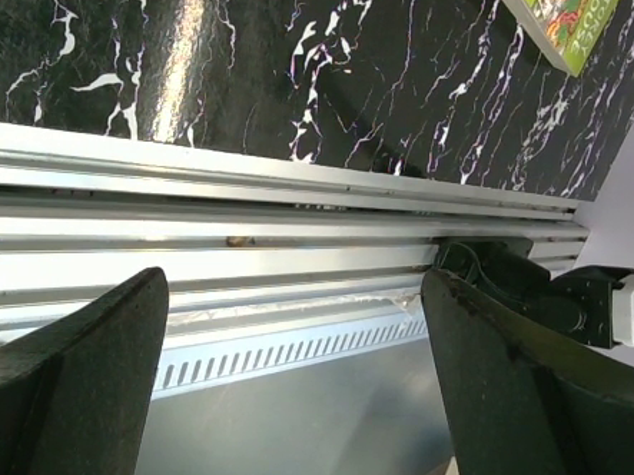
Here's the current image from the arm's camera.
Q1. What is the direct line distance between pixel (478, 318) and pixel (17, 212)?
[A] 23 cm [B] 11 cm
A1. [A]

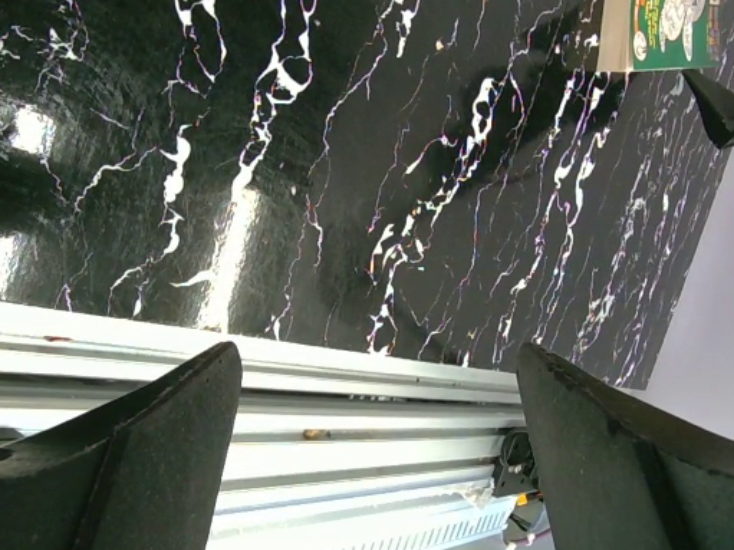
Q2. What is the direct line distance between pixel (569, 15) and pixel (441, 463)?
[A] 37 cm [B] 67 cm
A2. [A]

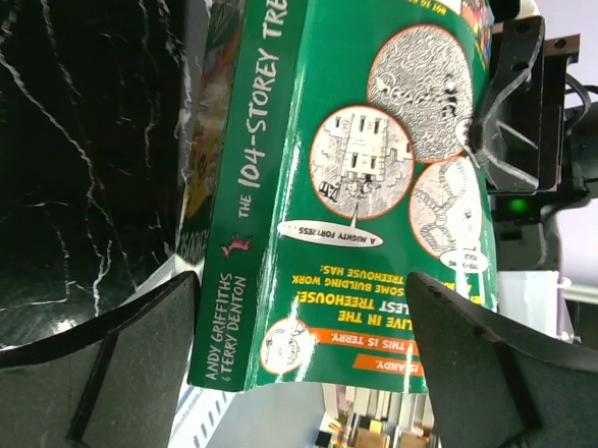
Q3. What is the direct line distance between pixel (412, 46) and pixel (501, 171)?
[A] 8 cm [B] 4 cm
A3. [A]

